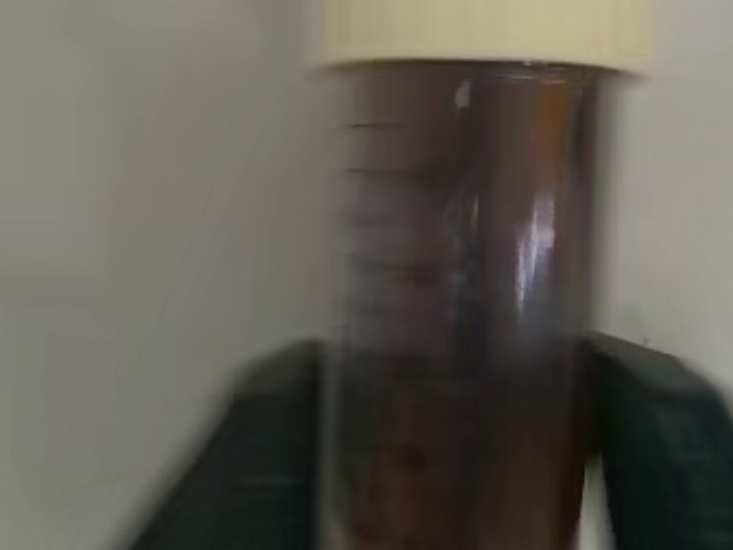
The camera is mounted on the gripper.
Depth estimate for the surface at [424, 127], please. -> About 7.8 centimetres
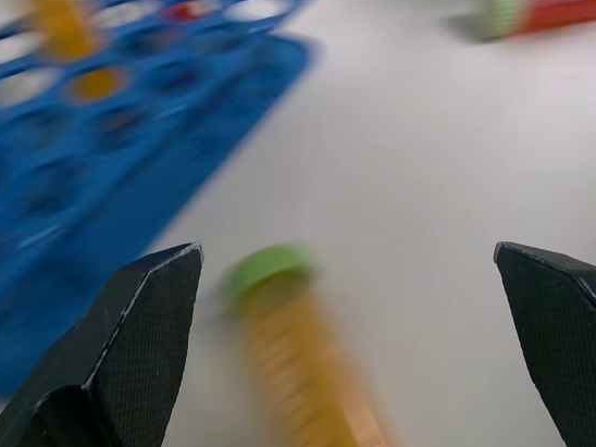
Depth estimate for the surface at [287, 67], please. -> About 24.6 centimetres
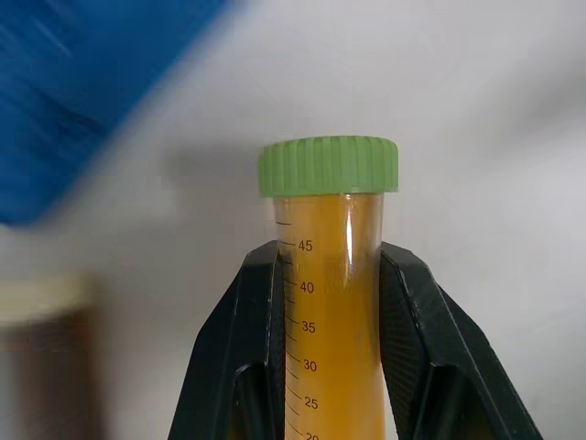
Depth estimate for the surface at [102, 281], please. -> About 14.0 centimetres
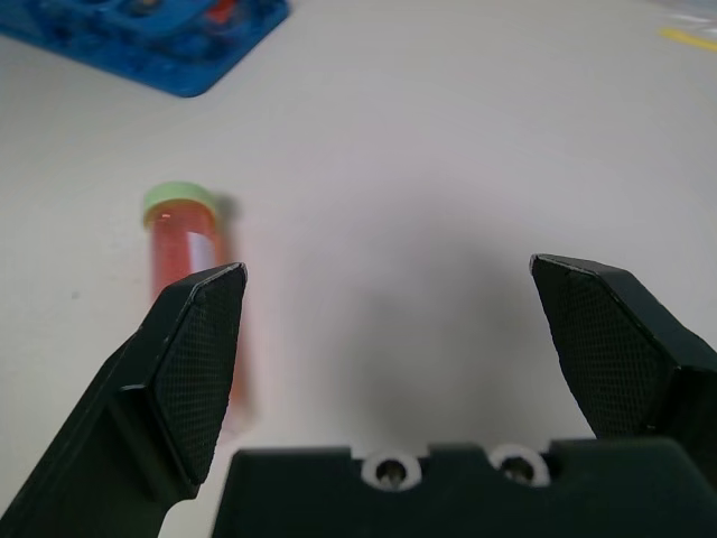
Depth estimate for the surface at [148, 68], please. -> About 28.5 centimetres
